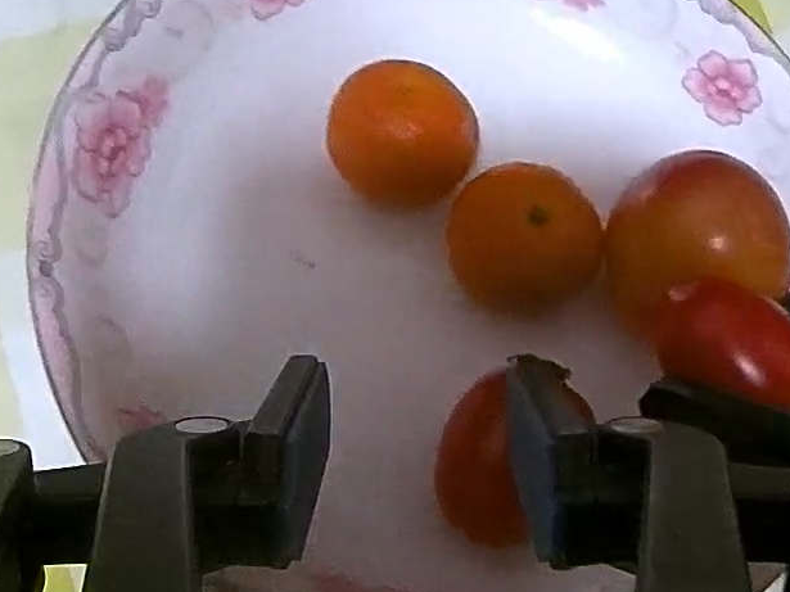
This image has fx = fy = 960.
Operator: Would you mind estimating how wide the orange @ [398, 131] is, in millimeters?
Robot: 32 millimeters, roughly.
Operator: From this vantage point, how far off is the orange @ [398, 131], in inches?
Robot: Somewhere near 7.8 inches.
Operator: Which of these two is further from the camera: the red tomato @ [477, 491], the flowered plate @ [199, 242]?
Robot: The farther one is the flowered plate.
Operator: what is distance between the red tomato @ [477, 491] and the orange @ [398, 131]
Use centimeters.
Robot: Estimated: 7.4 centimeters.
